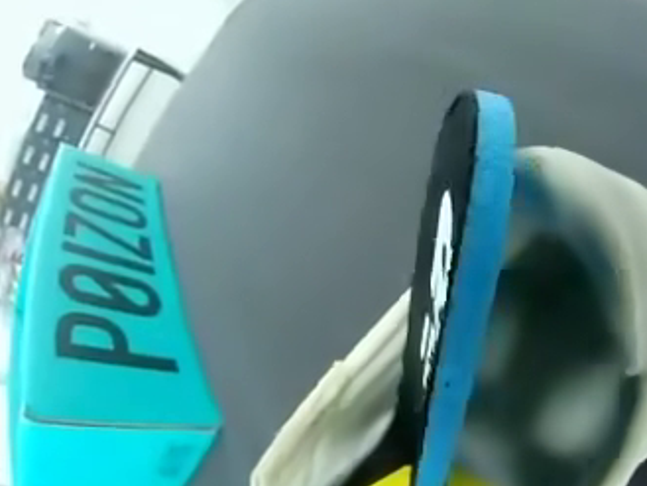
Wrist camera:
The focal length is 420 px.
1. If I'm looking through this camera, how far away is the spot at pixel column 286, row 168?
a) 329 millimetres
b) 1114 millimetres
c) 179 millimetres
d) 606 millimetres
a) 329 millimetres
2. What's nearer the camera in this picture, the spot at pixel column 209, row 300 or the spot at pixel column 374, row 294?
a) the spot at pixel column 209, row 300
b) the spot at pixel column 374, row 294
b) the spot at pixel column 374, row 294
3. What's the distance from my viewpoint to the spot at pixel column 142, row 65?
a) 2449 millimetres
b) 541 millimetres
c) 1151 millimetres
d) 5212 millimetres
a) 2449 millimetres
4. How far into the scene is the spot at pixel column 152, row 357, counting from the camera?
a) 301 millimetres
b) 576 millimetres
a) 301 millimetres
